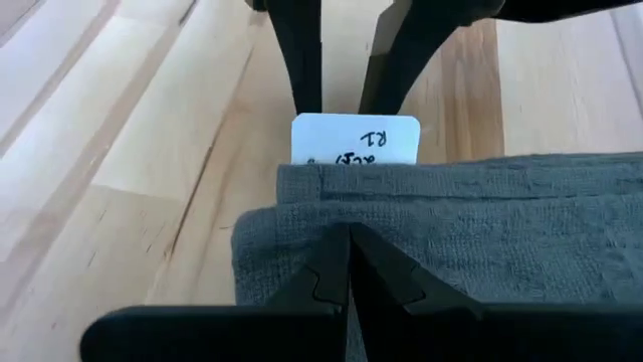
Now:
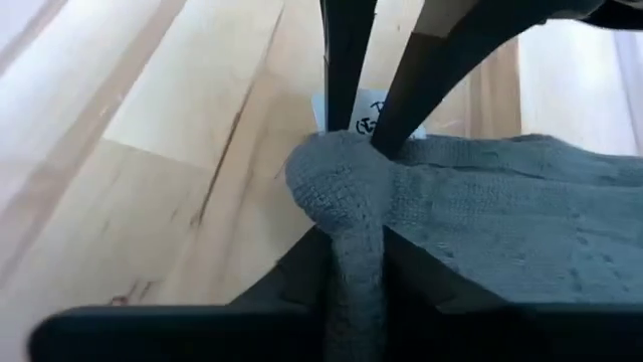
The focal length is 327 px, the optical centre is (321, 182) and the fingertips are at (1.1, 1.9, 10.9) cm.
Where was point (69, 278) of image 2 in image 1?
[58, 309]
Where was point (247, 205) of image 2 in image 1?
[215, 235]
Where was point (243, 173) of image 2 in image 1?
[213, 203]
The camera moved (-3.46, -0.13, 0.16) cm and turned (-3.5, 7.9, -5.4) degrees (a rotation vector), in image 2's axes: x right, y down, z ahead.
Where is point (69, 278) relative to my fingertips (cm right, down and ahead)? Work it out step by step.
In image 1: (58, 309)
Lens distortion: small
Without the rotation = (58, 309) rotated by (3.5, -7.9, 5.4) degrees = (-31, 272)
Disparity in x = -31 - 69 = -100 px
Pixels from centre = -31 - 321 = -352 px
Depth = (focal length × move right - pixels from centre × move ahead) / disparity = (327 × (-3.46) - (-352) × 0.16) / (-100) = (-1131.42 - (-56.32)) / (-100) = -1075.1 / (-100) = 10.8 cm
Right of the camera ≈ -8.5 cm
Down from the camera ≈ 3.2 cm
From the fingertips = (right, down, depth) - fingertips = (-8.5, 3.2, 10.8) - (1.1, 1.9, 10.9) = (-9.6, 1.3, -0.1) cm
Is that point where the fingertips would close? no
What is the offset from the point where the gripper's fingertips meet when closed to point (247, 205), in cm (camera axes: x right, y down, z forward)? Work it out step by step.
In image 1: (215, 235)
Lens distortion: small
Without the rotation = (215, 235) rotated by (3.5, -7.9, 5.4) degrees = (160, 204)
Disparity in x = 160 - 247 = -87 px
Pixels from centre = 160 - 321 = -161 px
Depth = (focal length × move right - pixels from centre × move ahead) / disparity = (327 × (-3.46) - (-161) × 0.16) / (-87) = (-1131.42 - (-25.76)) / (-87) = -1105.66 / (-87) = 12.7 cm
Right of the camera = (x - centre x) × depth / focal length = (247 - 321) × 12.7 / 327 = -2.9 cm
Down from the camera = (y - centre y) × depth / focal length = (205 - 182) × 12.7 / 327 = 0.9 cm
From the fingertips = (right, down, depth) - fingertips = (-2.9, 0.9, 12.7) - (1.1, 1.9, 10.9) = (-4.0, -1.0, 1.8) cm
Is that point where the fingertips would close? no
